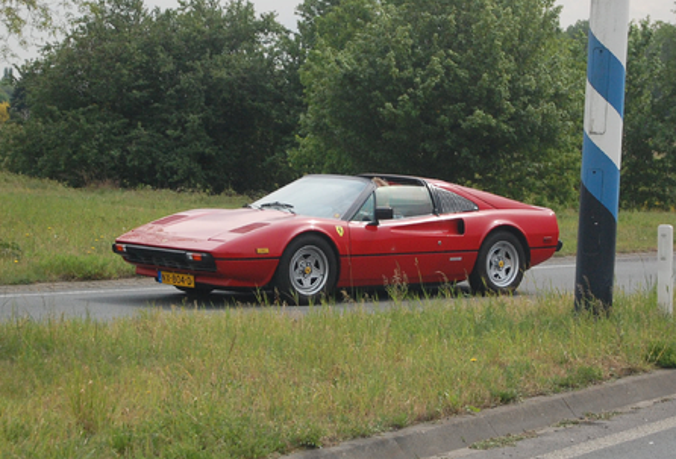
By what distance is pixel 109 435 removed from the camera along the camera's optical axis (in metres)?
4.73

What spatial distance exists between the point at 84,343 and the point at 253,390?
5.84ft

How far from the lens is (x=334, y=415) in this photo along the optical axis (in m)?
5.34

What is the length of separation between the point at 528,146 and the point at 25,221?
18626 mm

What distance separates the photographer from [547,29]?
116ft

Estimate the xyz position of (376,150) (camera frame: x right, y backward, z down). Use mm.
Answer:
(1327, -33982, -2709)

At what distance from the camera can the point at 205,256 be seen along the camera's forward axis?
9843 millimetres

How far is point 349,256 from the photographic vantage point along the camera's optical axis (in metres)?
10.7

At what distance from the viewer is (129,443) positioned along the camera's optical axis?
464 centimetres

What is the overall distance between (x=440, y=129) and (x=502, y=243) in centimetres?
2017

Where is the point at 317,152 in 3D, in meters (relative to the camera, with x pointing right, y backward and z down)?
(-0.94, -45.41, -3.55)

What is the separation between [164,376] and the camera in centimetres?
596

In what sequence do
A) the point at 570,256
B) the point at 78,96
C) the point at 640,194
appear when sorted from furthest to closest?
the point at 640,194 → the point at 78,96 → the point at 570,256

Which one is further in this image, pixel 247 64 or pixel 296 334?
pixel 247 64

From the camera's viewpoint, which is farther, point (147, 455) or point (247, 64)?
point (247, 64)

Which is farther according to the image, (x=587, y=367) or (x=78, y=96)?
(x=78, y=96)

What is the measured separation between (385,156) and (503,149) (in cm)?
399

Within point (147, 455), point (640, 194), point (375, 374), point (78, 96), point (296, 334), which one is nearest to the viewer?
point (147, 455)

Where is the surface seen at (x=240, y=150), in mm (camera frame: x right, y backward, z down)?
(-5061, -51131, -4081)

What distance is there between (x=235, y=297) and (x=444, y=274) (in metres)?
2.44

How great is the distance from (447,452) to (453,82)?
2707 centimetres

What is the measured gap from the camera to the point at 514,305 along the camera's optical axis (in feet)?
29.7

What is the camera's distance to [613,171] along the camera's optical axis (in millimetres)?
8002
